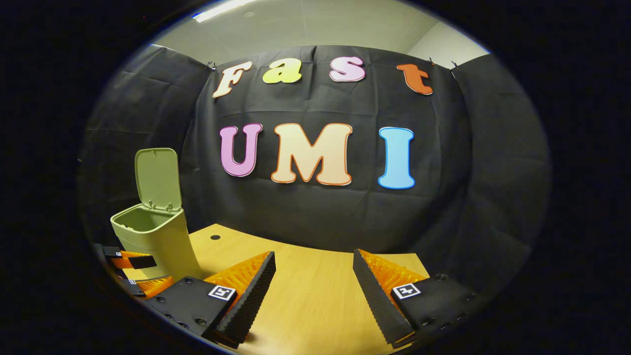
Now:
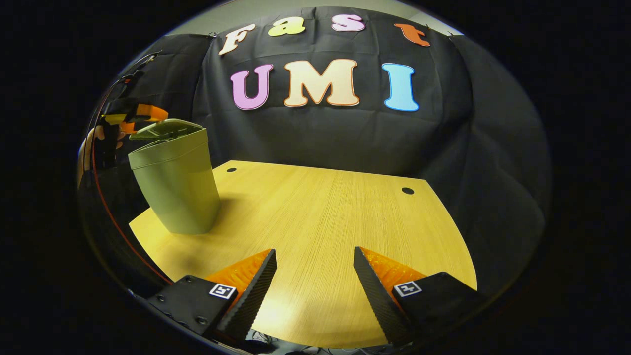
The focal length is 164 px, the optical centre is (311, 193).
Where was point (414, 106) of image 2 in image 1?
[410, 182]
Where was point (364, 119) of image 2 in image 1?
[355, 201]
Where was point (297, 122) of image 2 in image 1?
[284, 200]
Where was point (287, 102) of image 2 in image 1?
[274, 177]
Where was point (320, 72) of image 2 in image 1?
[311, 141]
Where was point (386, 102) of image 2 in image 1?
[381, 180]
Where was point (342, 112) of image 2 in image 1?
[332, 193]
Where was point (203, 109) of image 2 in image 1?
[191, 161]
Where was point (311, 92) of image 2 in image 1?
[300, 166]
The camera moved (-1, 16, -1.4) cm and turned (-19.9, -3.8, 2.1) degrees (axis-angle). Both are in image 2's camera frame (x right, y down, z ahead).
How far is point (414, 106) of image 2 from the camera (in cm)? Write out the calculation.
Match in image 1: (410, 182)
Lens distortion: too large to triangulate
Estimated depth ≈ 48.1 cm
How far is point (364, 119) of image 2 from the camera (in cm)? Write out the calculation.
Match in image 1: (355, 201)
Lens distortion: too large to triangulate
Estimated depth ≈ 58.7 cm
